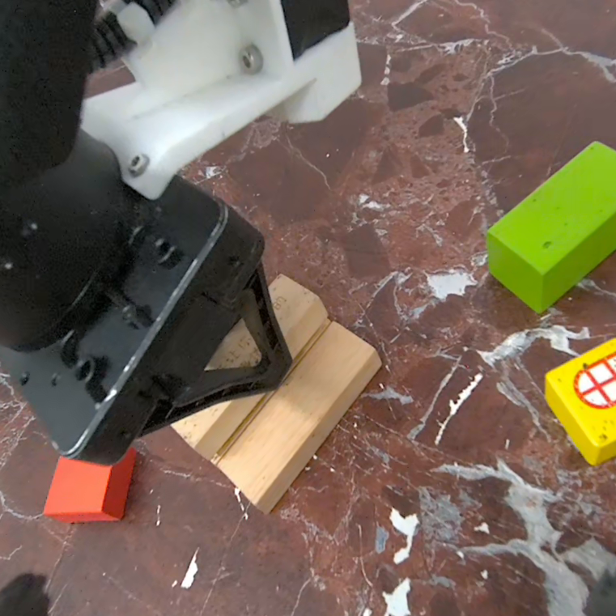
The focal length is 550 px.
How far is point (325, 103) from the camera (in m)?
0.171
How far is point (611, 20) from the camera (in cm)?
30.6
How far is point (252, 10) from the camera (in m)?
0.151
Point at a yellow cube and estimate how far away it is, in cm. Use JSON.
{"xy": [611, 404], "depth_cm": 18.3}
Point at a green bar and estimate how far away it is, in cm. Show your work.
Pixel: (557, 235)
Edges: (540, 186), (604, 259)
Size in the image = sqrt((604 - 540)**2 + (259 - 186)**2) = 97 px
True size ~ 3.8 cm
Depth = focal length * true size / size in the image = 550 * 3.8 / 97 = 21.5 cm
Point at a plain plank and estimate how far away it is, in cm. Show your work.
Pixel: (277, 441)
Edges: (240, 489), (357, 337)
Size in the image = sqrt((357 - 240)**2 + (489 - 337)**2) = 192 px
True size ~ 7.4 cm
Depth = focal length * true size / size in the image = 550 * 7.4 / 192 = 21.2 cm
